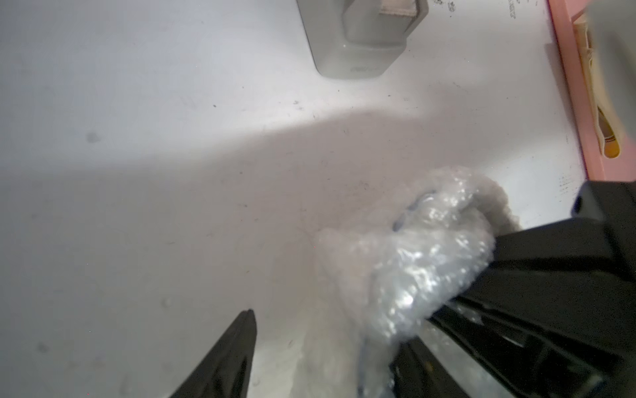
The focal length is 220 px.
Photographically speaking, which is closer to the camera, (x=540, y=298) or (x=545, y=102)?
(x=540, y=298)

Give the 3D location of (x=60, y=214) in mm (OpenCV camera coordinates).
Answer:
(-95, 7, 82)

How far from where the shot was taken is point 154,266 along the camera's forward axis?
93mm

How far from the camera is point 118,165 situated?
89 millimetres

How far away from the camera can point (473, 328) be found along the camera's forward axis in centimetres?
10.4

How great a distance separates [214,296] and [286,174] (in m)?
0.064

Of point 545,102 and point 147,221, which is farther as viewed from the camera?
point 545,102

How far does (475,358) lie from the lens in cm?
9.9

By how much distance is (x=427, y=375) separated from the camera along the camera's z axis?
0.202ft

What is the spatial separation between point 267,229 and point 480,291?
92 mm

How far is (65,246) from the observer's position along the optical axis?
0.270ft

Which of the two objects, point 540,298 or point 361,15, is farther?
point 361,15

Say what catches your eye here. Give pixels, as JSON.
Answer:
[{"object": "crumpled bubble wrap", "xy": [412, 272]}]

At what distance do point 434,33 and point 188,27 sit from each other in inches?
6.76

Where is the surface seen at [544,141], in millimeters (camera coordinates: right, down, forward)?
(240, -53, 234)

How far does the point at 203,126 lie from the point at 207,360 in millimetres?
86

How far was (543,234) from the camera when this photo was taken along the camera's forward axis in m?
0.085

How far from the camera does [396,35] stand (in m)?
0.114
